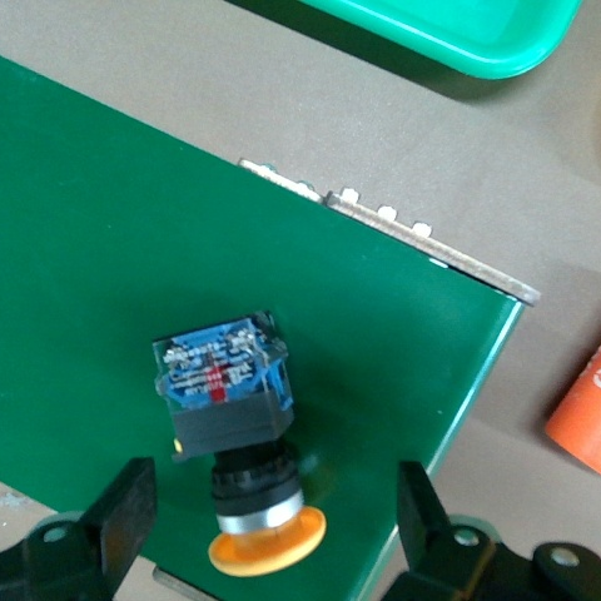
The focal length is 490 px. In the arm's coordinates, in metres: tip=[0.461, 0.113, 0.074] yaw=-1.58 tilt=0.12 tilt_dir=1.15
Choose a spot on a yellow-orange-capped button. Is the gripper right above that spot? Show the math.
Yellow-orange-capped button: pixel (228, 413)
Where the gripper would land: (280, 479)
Gap right in the picture ≈ -0.014 m
Gap up in the picture ≈ 0.025 m
Picture right, in the arm's axes = (cos(yaw), sin(yaw)) = (cos(-1.58), sin(-1.58)) = (-0.009, -1.000)
Picture up, in the arm's axes = (-sin(yaw), cos(yaw)) = (1.000, -0.009)
Move = gap right × picture right + gap up × picture up = -0.014 × (-0.009, -1.000) + 0.025 × (1.000, -0.009) = (0.025, 0.014) m
Goal = tip + move = (0.461, 0.113) + (0.025, 0.014) = (0.486, 0.127) m
Distance to move = √(0.025² + 0.014²) = 0.029 m
Lined up (within 0.02 m)? 0.029 ≥ 0.02, so no
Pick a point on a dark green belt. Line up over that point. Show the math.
Dark green belt: pixel (58, 238)
Where the gripper would land: (280, 479)
Gap right in the picture ≈ -0.083 m
Gap up in the picture ≈ 0.083 m
Picture right, in the arm's axes = (cos(yaw), sin(yaw)) = (cos(-1.58), sin(-1.58)) = (-0.009, -1.000)
Picture up, in the arm's axes = (-sin(yaw), cos(yaw)) = (1.000, -0.009)
Move = gap right × picture right + gap up × picture up = -0.083 × (-0.009, -1.000) + 0.083 × (1.000, -0.009) = (0.084, 0.082) m
Goal = tip + move = (0.461, 0.113) + (0.084, 0.082) = (0.545, 0.195) m
Distance to move = √(0.084² + 0.082²) = 0.117 m
Lined up before moving (within 0.02 m)? 0.117 ≥ 0.02, so no
